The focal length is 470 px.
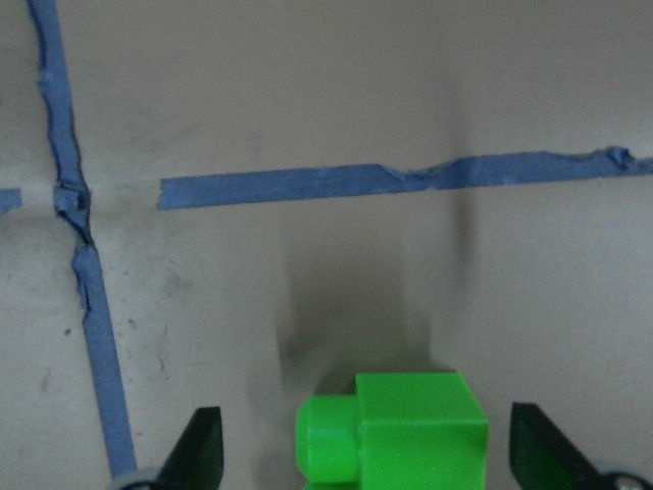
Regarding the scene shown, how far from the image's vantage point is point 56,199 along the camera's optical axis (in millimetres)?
157

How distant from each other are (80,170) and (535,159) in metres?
0.148

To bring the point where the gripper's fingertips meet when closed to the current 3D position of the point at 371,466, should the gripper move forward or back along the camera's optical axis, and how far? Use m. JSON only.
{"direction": "back", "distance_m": 0.022}

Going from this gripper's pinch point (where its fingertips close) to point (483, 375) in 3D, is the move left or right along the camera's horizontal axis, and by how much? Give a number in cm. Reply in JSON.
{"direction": "right", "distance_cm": 4.3}

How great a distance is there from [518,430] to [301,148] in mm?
108

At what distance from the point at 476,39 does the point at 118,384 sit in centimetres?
16.9

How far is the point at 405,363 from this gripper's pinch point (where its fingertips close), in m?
0.024

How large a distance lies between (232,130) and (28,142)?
0.067 m

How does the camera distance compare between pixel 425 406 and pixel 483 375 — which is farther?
pixel 483 375

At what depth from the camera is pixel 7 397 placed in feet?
0.570

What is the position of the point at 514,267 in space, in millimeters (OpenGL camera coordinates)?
(63, -8, -161)

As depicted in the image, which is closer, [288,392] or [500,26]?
[500,26]

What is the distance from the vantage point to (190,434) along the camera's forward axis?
0.127 metres

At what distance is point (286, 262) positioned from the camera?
0.161 metres

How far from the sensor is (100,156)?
0.154 metres

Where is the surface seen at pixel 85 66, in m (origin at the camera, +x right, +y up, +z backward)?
(-0.077, 0.056, -0.149)

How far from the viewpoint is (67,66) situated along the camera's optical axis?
0.149 m

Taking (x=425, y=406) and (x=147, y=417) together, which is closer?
(x=425, y=406)

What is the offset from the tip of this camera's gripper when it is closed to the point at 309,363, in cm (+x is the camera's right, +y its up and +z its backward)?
(-1.9, 1.5, -0.9)

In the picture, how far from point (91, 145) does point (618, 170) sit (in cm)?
17.1

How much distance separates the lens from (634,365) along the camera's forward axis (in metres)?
0.168

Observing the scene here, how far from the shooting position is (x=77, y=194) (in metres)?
0.157

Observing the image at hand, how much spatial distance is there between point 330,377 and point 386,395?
2.6 cm

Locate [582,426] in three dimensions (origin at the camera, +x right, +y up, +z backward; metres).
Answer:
(0.093, -0.067, -0.174)

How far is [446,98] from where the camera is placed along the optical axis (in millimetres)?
149
